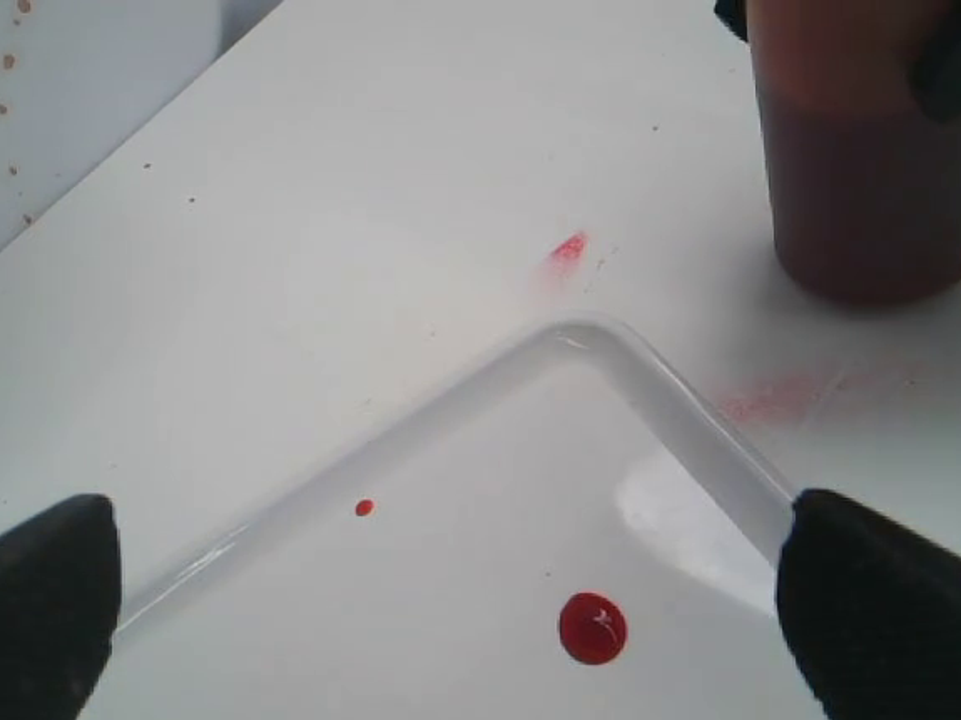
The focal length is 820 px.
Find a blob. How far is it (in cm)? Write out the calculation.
Location: (594, 628)
Edges: (568, 653), (616, 604)
Span in pixels = sqrt((616 - 568)^2 + (653 - 604)^2) = 69 px
True span: about 2.2 cm
Depth = focal length * true span / span in pixels = 820 * 2.2 / 69 = 26.1 cm
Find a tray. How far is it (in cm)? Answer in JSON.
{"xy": [699, 438], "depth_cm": 28.7}
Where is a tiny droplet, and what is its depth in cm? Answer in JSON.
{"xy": [361, 510], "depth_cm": 31.0}
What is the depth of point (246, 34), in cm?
50.9
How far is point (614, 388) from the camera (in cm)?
30.8
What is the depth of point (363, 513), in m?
0.309
